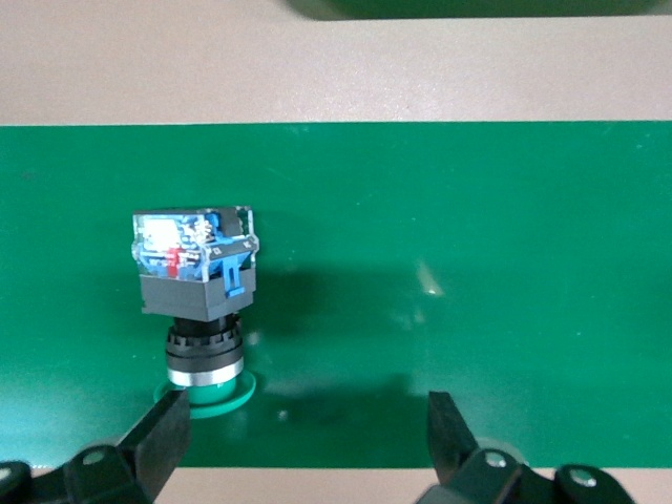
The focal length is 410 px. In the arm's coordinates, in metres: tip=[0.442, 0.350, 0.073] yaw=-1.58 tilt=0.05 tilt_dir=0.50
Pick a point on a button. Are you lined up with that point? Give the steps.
Button: pixel (201, 284)
Spot straight below the gripper: (313, 391)
Gap right in the picture ≈ -0.036 m
Gap up in the picture ≈ 0.051 m
Picture right, in the arm's axes = (cos(yaw), sin(yaw)) = (cos(-1.58), sin(-1.58)) = (-0.009, -1.000)
Picture up, in the arm's axes = (-sin(yaw), cos(yaw)) = (1.000, -0.009)
Move = gap right × picture right + gap up × picture up = -0.036 × (-0.009, -1.000) + 0.051 × (1.000, -0.009) = (0.051, 0.036) m
Target = tip + move = (0.442, 0.350) + (0.051, 0.036) = (0.493, 0.386) m
Length of the move = √(0.051² + 0.036²) = 0.062 m
Lined up (within 0.02 m)? 0.062 ≥ 0.02, so no
